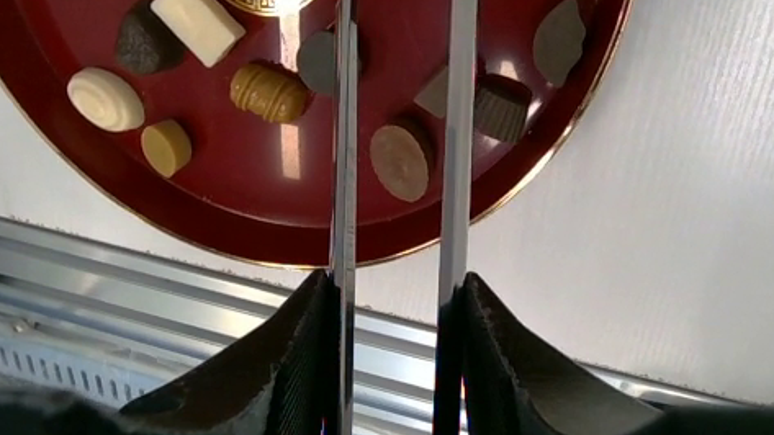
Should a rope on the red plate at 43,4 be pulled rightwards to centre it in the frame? yes
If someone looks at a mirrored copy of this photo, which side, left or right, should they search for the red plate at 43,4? right
